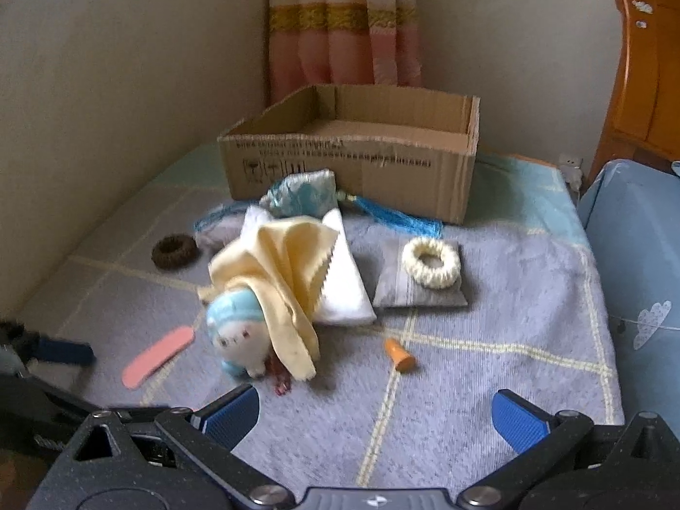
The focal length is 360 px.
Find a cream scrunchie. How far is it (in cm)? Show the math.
Pixel: (427, 276)
Edges: (401, 258), (460, 268)
Apparent size = sqrt((460 - 401)^2 + (268 - 258)^2) = 60 px
Physical size ≈ 4.3 cm
Distance from the camera = focal length * physical size / apparent size = 360 * 4.3 / 60 = 25.8 cm
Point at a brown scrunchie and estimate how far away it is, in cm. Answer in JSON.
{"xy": [176, 250], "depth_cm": 29.2}
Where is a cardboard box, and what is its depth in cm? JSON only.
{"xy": [398, 147], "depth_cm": 28.9}
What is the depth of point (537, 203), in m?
0.372
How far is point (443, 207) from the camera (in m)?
0.321
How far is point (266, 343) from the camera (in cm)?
21.0
